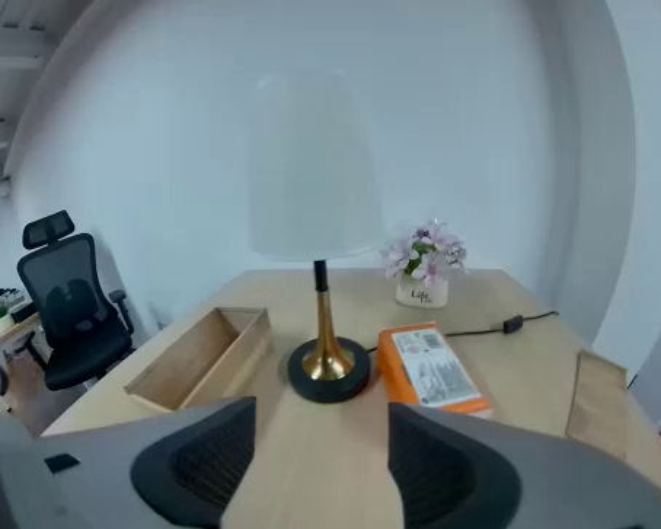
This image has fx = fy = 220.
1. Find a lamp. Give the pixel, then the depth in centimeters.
(315,172), 17.9 cm
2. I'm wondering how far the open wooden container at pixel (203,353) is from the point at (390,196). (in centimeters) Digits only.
63.6
